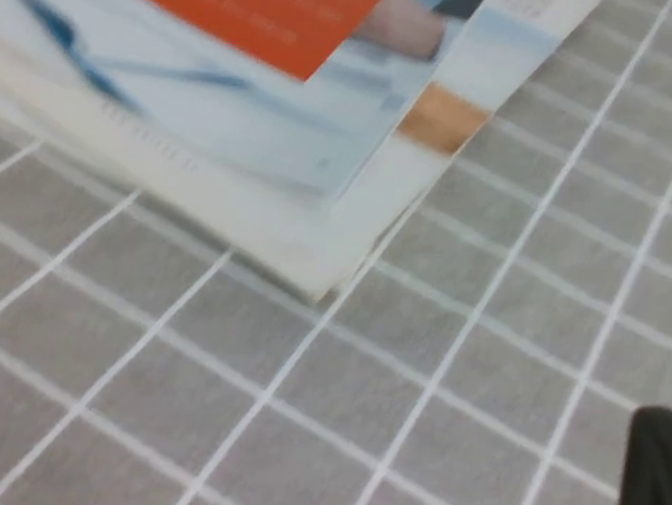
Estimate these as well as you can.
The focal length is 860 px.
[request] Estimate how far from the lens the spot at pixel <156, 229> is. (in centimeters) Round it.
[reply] 33 cm
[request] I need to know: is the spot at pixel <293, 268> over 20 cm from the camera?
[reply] yes
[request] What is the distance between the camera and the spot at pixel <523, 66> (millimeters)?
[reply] 447 mm
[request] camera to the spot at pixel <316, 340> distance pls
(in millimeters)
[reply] 316 mm
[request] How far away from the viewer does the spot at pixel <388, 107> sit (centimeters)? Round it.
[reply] 40 cm
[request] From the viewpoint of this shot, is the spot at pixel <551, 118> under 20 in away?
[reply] yes
